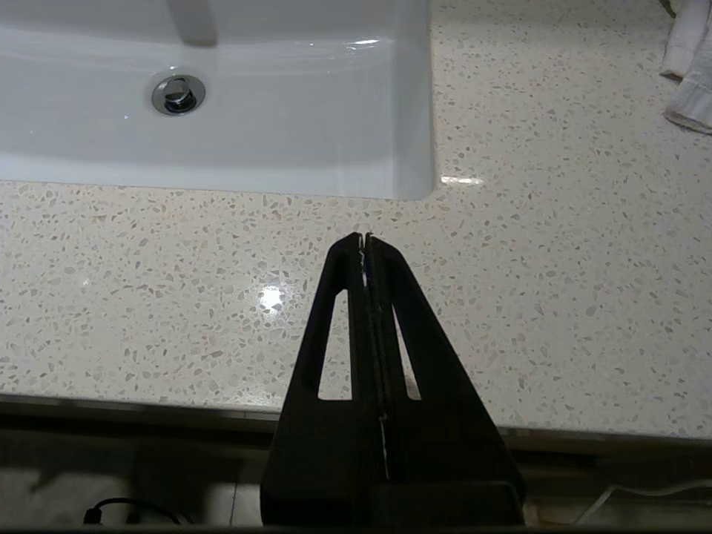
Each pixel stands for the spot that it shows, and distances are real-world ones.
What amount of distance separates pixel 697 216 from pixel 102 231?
0.315 m

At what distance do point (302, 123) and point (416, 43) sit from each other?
0.131 meters

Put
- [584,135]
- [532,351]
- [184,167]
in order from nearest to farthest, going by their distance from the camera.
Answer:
[532,351]
[584,135]
[184,167]

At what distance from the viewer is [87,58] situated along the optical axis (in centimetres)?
49.1

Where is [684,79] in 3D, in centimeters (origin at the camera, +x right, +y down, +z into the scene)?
(18.9, -10.8, 28.4)

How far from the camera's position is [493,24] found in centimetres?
33.7

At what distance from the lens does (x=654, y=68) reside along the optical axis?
1.035ft

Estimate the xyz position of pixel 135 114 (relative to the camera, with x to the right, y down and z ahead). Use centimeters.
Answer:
(-21.8, -15.1, 45.9)

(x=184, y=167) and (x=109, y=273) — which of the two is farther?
(x=184, y=167)

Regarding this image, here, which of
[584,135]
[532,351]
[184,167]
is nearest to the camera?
[532,351]

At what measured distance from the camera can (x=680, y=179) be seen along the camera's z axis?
0.271m

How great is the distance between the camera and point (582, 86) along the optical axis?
307 millimetres

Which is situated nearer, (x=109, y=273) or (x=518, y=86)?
(x=109, y=273)

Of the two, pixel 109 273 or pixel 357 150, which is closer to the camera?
pixel 109 273

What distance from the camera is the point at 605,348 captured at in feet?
0.732

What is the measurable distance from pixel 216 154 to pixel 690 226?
361 millimetres

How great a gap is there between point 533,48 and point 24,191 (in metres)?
0.331

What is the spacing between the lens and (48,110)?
454 mm

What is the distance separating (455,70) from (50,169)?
0.362m

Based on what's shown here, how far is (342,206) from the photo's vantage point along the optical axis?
257 millimetres

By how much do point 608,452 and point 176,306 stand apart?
0.701ft

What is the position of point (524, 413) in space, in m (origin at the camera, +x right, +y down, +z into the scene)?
(0.072, 0.063, 0.207)

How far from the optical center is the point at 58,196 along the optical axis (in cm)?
26.0
